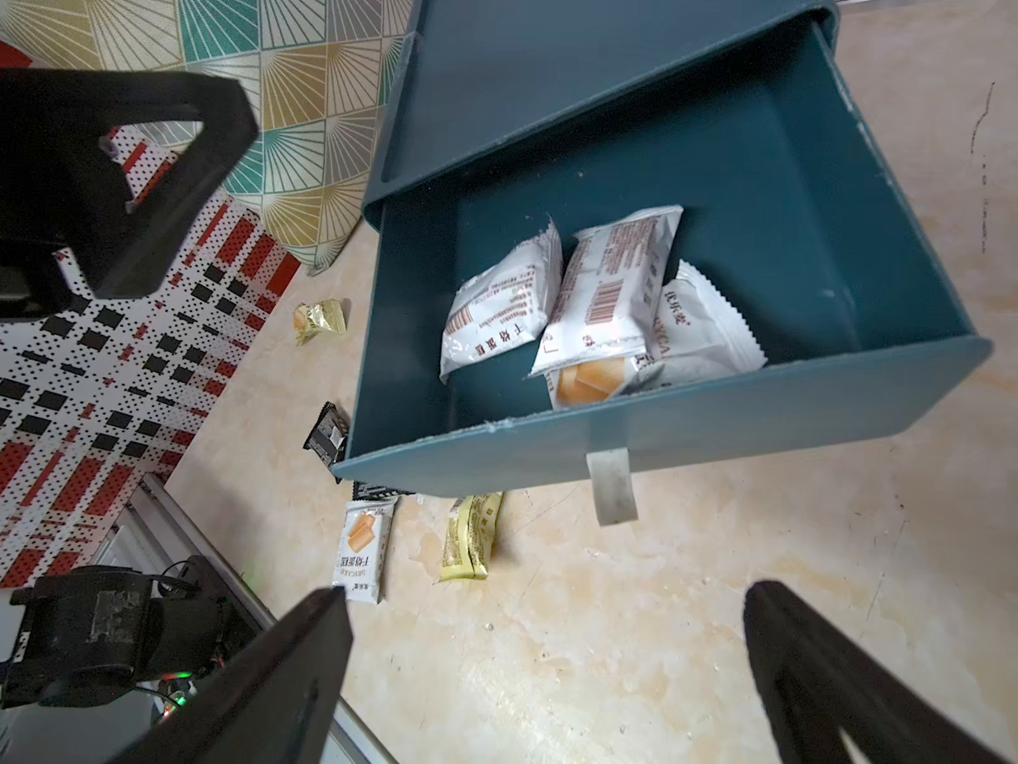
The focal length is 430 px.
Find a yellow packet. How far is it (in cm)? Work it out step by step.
Pixel: (471, 513)
Edge pixels: (446, 532), (493, 541)
Size in the image = √((493 − 446)² + (541 − 532)²) = 48 px
Actual size ≈ 3.7 cm
Distance from the camera = focal length × actual size / size in the image = 430 × 3.7 / 48 = 33.1 cm
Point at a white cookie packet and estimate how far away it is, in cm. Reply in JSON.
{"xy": [369, 516], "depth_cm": 39.9}
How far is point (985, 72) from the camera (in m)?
0.328
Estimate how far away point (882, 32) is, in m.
0.382
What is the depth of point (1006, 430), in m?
0.245
